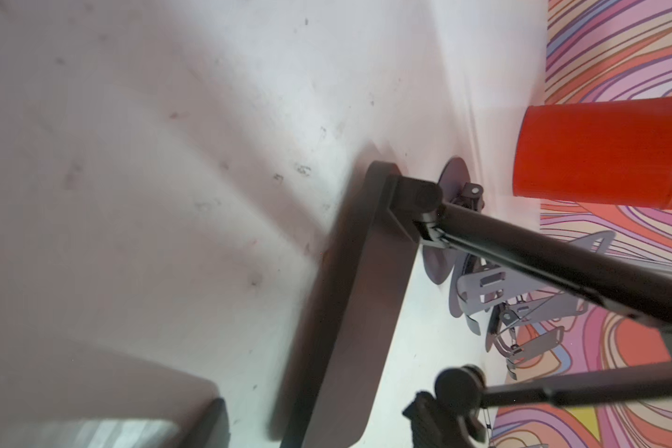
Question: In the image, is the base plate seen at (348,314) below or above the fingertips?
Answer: Above.

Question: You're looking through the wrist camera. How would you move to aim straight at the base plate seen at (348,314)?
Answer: Right: 15 mm, up: 10 mm.

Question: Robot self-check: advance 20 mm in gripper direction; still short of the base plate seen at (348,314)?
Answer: Yep.

